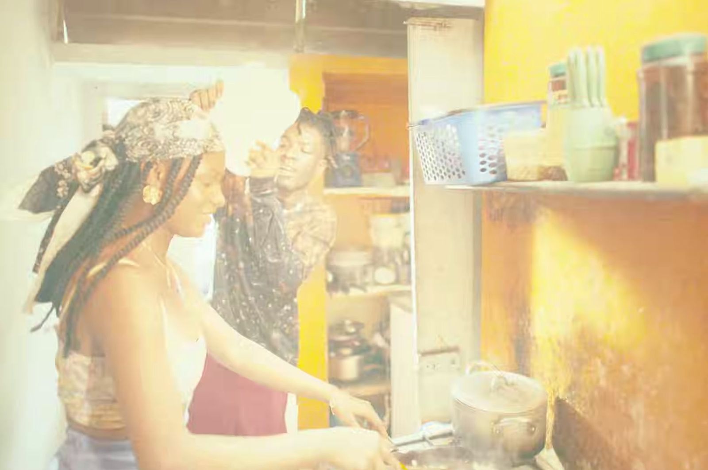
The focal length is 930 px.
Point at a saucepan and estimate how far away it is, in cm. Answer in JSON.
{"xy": [499, 414], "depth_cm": 197.4}
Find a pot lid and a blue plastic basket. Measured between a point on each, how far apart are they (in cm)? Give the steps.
Pot lid: at (499, 392), depth ~ 205.0 cm
Blue plastic basket: at (471, 142), depth ~ 192.1 cm
Offset across the image ~ 54.3 cm
Depth offset = 205.0 - 192.1 = 12.9 cm
Straight-line distance = sqrt(offset across the image**2 + depth offset**2) = sqrt(54.3**2 + 12.9**2) = 55.8 cm
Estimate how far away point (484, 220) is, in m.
2.288
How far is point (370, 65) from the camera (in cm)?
216.2
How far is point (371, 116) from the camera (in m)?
2.154
